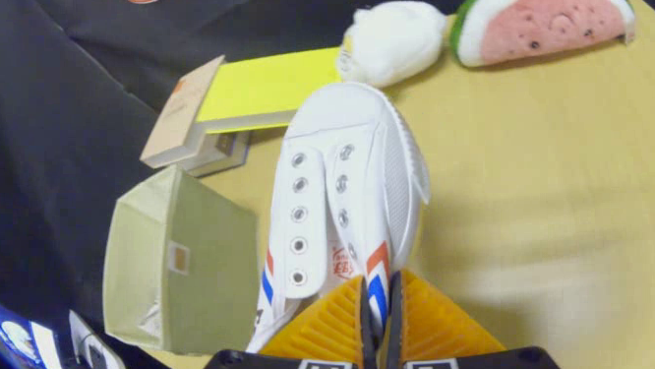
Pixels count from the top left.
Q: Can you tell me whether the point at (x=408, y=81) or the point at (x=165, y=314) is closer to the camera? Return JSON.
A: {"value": "point at (x=165, y=314)"}
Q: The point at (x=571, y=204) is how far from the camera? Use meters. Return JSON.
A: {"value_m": 0.259}
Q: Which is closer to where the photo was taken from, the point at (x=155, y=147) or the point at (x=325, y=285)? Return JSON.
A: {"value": "point at (x=325, y=285)"}
